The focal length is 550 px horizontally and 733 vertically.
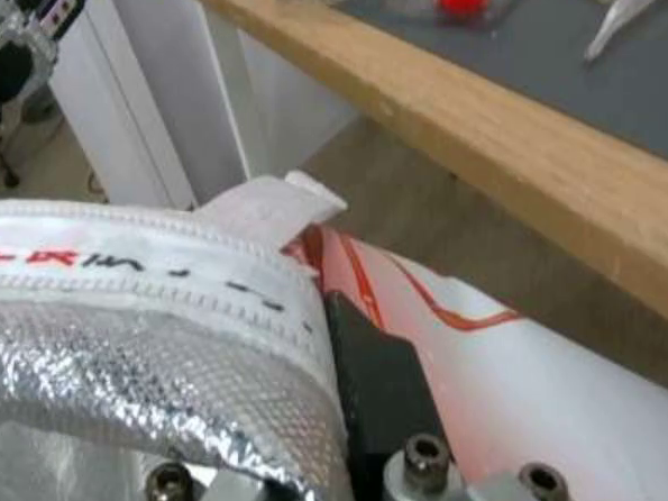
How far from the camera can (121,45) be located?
3.829ft

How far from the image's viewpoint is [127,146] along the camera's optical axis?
1.239 metres

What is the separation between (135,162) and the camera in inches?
49.50

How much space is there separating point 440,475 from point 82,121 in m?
1.387

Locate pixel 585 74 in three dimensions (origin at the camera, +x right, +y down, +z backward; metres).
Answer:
(0.119, -0.062, -0.278)

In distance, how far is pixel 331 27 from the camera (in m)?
0.398

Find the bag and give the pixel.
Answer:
(70, 255)

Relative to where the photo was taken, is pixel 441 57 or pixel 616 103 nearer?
pixel 616 103

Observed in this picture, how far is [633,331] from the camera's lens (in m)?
1.027

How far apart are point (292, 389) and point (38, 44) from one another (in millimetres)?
356

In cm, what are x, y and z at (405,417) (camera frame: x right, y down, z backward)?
(1.3, 2.4, -10.4)

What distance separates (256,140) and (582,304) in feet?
2.168

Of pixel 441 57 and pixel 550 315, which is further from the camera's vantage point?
pixel 550 315

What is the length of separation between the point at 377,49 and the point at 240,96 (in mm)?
640

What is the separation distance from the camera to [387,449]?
0.095 meters

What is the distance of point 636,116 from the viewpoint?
0.251 metres

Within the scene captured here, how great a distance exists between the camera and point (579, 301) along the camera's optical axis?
109.5cm

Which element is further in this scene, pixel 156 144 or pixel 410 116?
pixel 156 144
